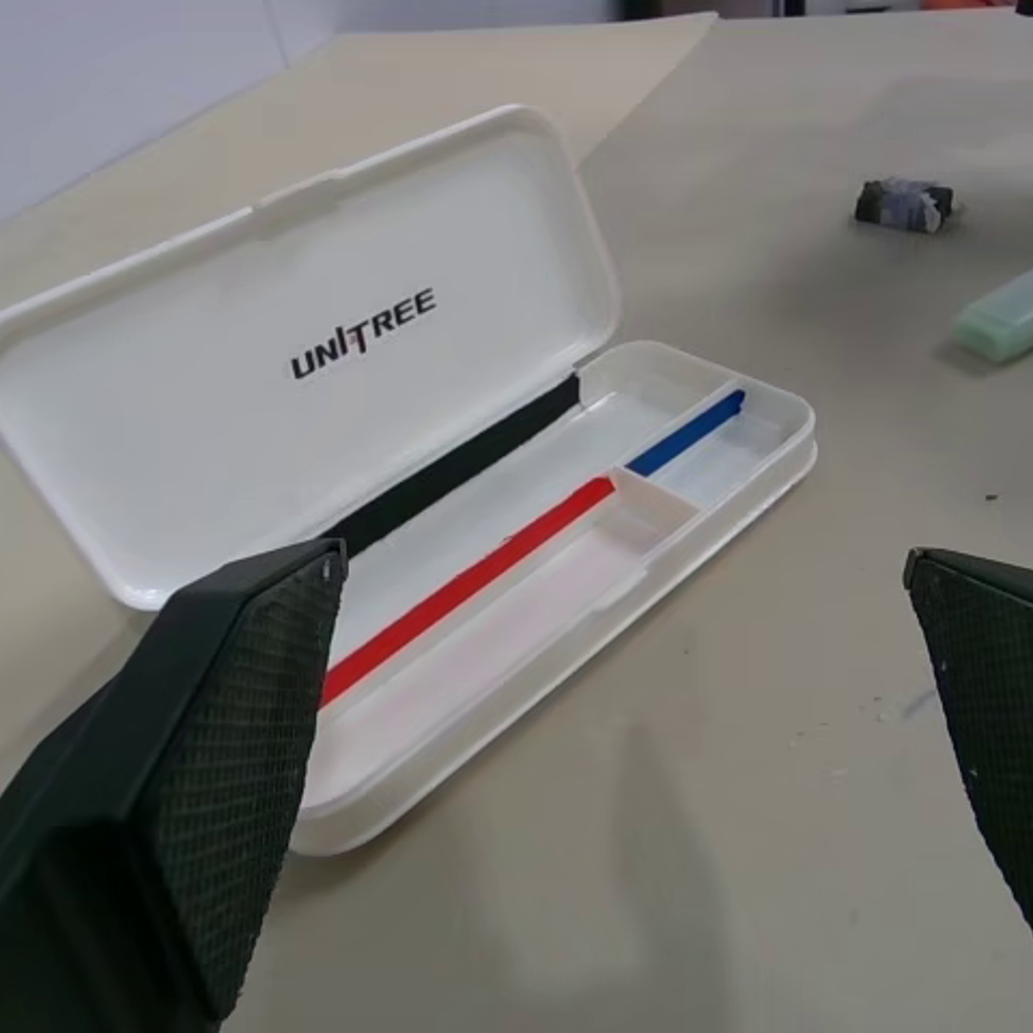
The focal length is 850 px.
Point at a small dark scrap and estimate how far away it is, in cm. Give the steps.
Location: (913, 205)
Edges: (859, 198), (957, 212)
Size in the image = √((957 - 859)² + (212 - 198)²) = 99 px
Real size ≈ 4.3 cm
Distance = focal length · real size / size in the image = 850 · 4.3 / 99 = 36.9 cm
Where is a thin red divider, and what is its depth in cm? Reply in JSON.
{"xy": [595, 493], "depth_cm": 26.2}
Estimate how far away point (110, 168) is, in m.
0.631
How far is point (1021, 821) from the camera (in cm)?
7.7
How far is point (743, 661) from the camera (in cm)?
21.7
